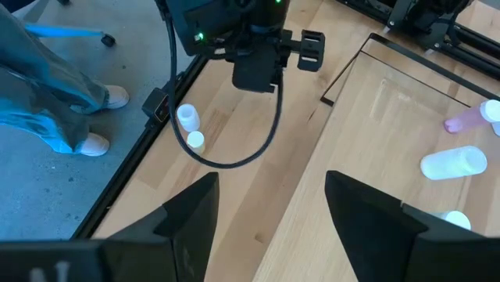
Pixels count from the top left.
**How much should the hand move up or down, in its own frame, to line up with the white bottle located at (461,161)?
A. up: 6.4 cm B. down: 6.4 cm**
B

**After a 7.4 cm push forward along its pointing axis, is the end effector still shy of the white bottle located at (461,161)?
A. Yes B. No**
A

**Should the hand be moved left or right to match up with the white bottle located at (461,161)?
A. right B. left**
A

